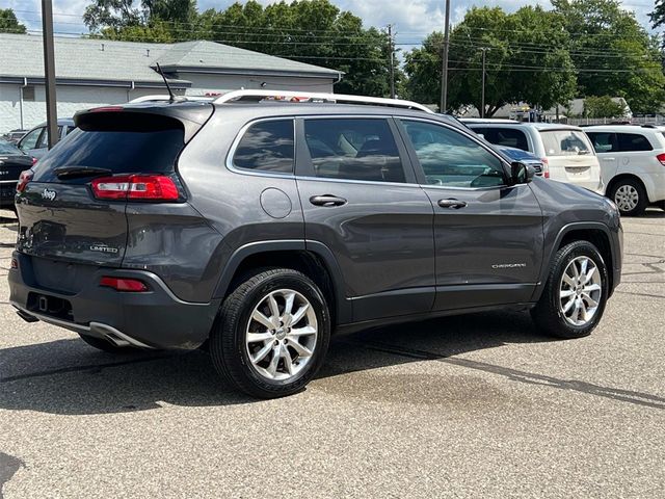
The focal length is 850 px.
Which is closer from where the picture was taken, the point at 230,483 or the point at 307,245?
the point at 230,483

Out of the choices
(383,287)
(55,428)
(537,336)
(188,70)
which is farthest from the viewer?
(188,70)

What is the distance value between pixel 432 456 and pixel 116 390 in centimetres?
218

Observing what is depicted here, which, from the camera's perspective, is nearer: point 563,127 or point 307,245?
point 307,245

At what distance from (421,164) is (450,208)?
14.4 inches

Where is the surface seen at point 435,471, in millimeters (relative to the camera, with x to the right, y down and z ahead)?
(501, 1075, 4102)

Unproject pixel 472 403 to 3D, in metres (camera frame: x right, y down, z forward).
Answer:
(0.85, 0.94, 5.14)

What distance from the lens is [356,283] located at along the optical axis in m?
5.46

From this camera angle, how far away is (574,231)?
6922 mm

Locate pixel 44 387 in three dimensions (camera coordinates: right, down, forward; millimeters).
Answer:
(-1848, 883, 5426)

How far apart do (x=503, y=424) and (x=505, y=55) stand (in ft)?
251

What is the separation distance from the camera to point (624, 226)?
15625 mm

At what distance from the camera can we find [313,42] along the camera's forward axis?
78.1m

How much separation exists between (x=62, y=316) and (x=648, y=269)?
7.91 m

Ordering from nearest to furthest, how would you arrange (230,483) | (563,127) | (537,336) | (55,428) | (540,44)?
(230,483), (55,428), (537,336), (563,127), (540,44)

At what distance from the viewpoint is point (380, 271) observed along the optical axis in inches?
219

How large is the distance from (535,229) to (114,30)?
7616cm

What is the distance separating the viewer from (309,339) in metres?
5.30

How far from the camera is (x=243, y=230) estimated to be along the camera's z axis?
4930 mm

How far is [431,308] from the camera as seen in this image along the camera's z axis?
5.95 meters

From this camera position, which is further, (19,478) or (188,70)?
(188,70)

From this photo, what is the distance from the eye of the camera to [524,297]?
6.50 metres

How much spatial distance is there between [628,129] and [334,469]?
48.2ft
